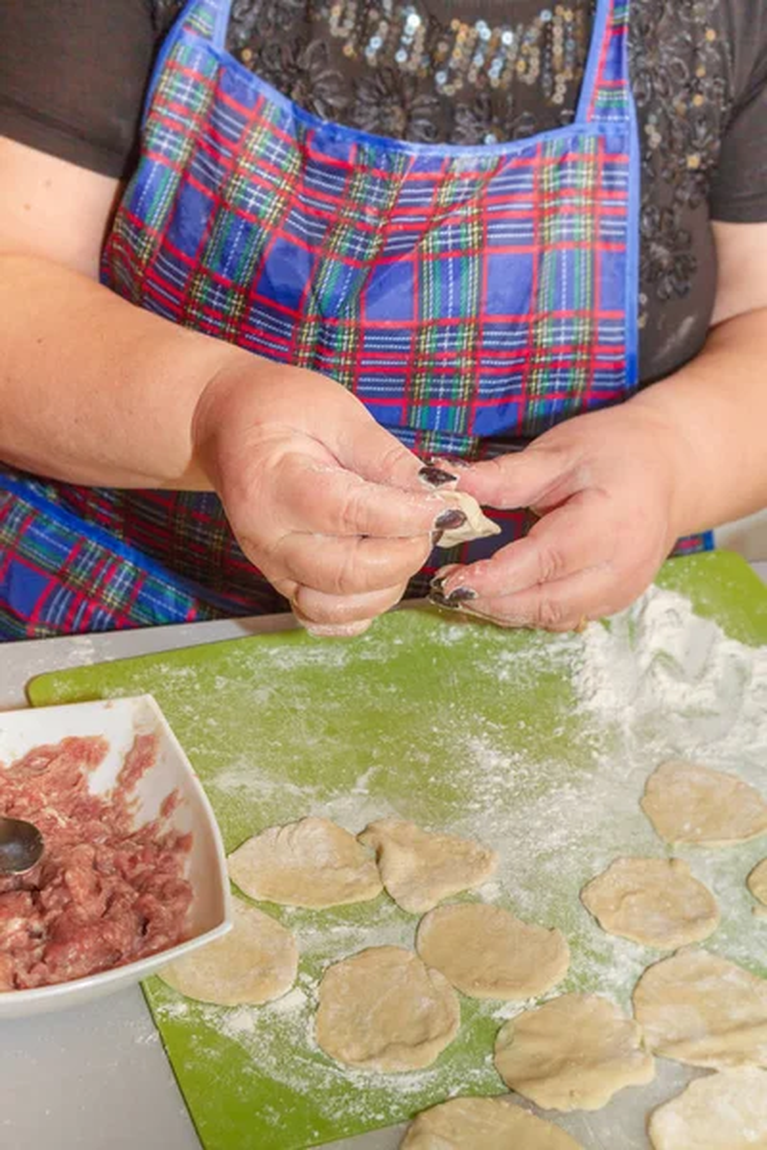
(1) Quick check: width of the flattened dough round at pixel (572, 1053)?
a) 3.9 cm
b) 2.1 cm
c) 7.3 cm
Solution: c)
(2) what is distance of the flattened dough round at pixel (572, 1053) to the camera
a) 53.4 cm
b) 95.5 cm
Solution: b)
